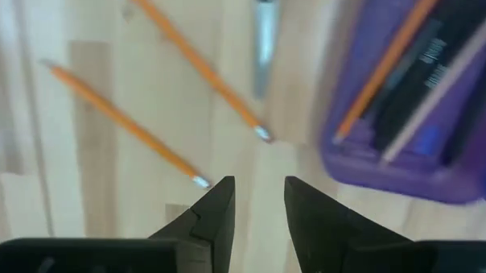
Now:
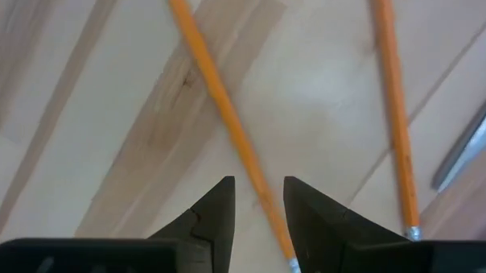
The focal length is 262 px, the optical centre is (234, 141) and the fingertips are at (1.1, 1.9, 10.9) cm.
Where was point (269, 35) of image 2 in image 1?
[111, 65]
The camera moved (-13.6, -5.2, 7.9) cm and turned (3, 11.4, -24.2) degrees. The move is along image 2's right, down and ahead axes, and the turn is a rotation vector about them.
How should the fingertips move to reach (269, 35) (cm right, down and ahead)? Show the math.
Same point in image 1: (111, 65)
Lens distortion: small
Corrected for the turn = (111, 65) rotated by (-3, -11.4, 24.2) degrees = (90, 13)
Parallax in x = 90 - 269 = -179 px
Pixels from centre = 90 - 234 = -144 px
Depth = (focal length * move right - pixels from centre * move ahead) / parallax = (262 * (-13.6) - (-144) * 7.9) / (-179) = (-3563.2 - (-1137.6)) / (-179) = -2425.6 / (-179) = 13.6 cm
Right of the camera = (x - centre x) * depth / focal length = (269 - 234) * 13.6 / 262 = 1.8 cm
Down from the camera = (y - centre y) * depth / focal length = (35 - 141) * 13.6 / 262 = -5.5 cm
From the fingertips = (right, down, depth) - fingertips = (1.8, -5.5, 13.6) - (1.1, 1.9, 10.9) = (0.7, -7.4, 2.7) cm
If I closed now, would that point be between the fingertips? no
